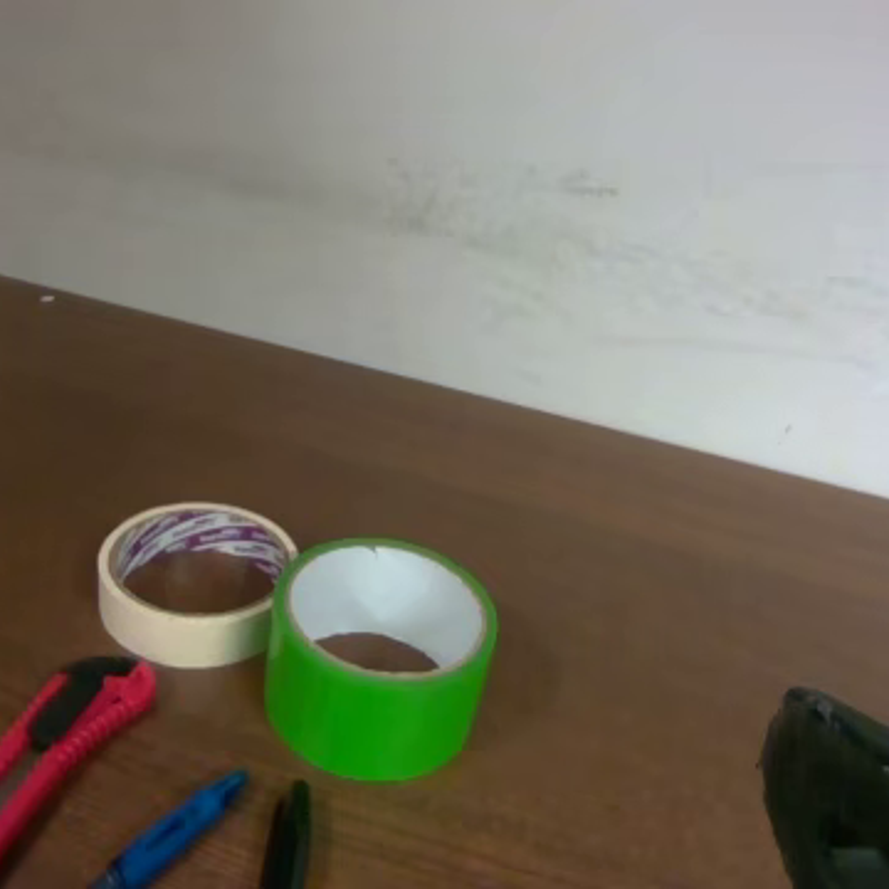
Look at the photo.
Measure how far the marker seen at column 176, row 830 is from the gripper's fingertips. 205 mm
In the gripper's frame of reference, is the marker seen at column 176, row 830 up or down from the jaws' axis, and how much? 159 mm down
